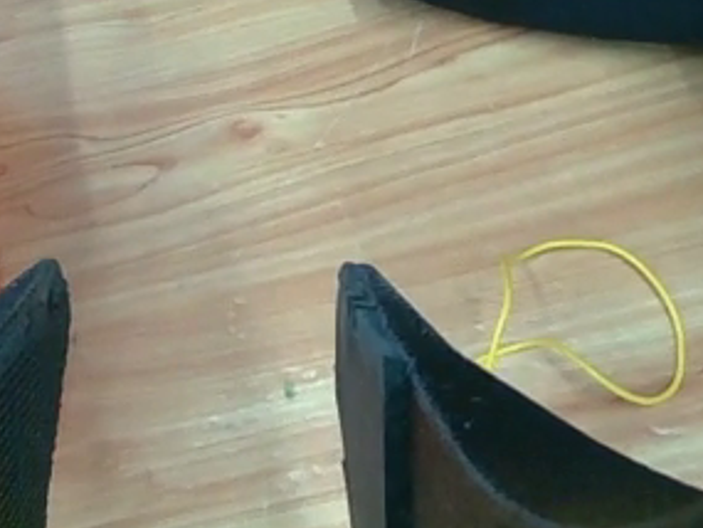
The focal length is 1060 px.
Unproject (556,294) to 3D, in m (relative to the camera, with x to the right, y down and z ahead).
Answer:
(0.059, 0.008, 0.321)

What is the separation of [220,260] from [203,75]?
0.226ft

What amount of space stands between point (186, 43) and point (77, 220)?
0.245ft

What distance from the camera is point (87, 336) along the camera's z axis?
317mm

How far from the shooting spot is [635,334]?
1.039 feet

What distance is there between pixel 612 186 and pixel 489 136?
0.133ft

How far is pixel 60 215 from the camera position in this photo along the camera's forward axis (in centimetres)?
33.3

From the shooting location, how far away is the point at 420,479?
3.51 inches

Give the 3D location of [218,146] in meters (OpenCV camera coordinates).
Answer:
(-0.044, -0.038, 0.343)

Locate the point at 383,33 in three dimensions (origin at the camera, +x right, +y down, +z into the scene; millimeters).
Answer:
(10, -79, 360)

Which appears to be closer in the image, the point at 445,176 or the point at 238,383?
the point at 238,383

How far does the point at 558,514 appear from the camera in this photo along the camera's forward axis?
69 mm

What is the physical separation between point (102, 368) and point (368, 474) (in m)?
0.211

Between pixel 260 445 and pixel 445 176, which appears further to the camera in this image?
pixel 445 176

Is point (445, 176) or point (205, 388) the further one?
point (445, 176)

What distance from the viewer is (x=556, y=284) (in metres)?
0.323

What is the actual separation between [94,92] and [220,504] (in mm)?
145

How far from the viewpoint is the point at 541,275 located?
1.064ft

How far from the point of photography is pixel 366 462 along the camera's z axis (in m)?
0.120

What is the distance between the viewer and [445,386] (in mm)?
101

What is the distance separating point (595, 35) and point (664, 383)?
0.111 metres
